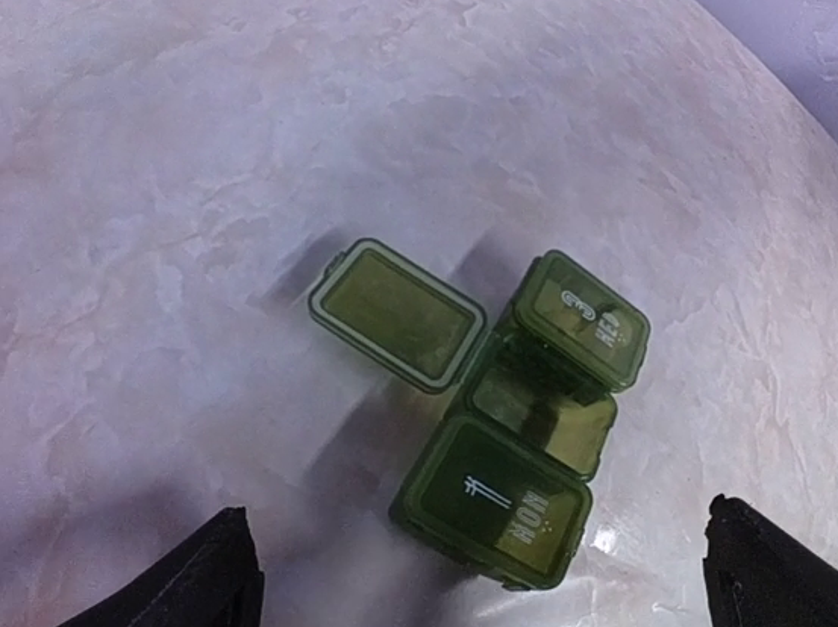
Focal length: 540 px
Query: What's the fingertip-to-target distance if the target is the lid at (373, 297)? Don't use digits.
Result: seven centimetres
